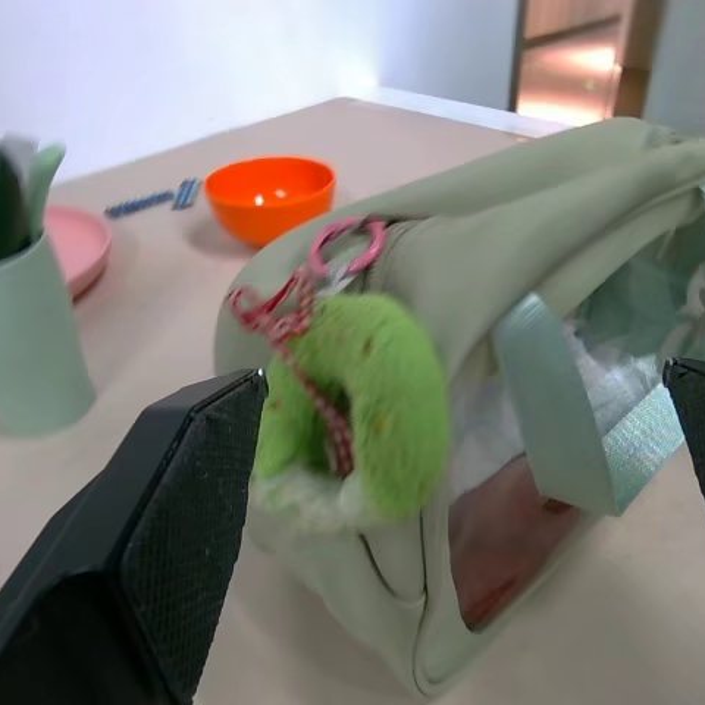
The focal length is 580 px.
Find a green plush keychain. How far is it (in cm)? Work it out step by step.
Location: (366, 359)
Edge pixels: (351, 294), (351, 529)
Apparent size = 529 - 294 = 235 px
Real size: about 5.8 cm
Depth = focal length * real size / apparent size = 580 * 5.8 / 235 = 14.3 cm
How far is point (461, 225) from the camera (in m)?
0.169
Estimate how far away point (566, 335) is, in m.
0.158
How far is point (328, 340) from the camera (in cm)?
14.3
